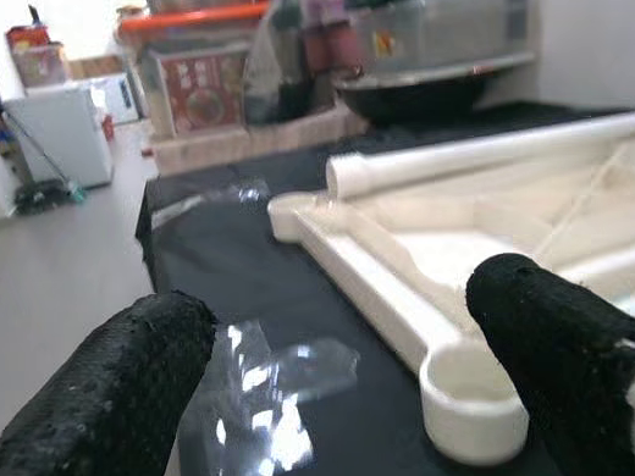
Find the distance between the point at (291, 67) and the camera. -> Roughly 48.7in.
Kindly provide the distance between the point at (227, 11) and the point at (627, 173). -> My estimate is 36.6in.
Identify the one closer to the camera: the point at (627, 173) or the point at (570, 471). -> The point at (570, 471) is nearer.
In this picture, how far from the camera is the point at (333, 76)? -> It's roughly 52.3in from the lens.
distance camera the point at (346, 199) -> The point at (346, 199) sits about 20.4in away.
I want to know how far the point at (227, 11) is from the camera. -> 44.8in from the camera.
What's the depth of the point at (150, 79) in this frame? -> Around 45.5in.
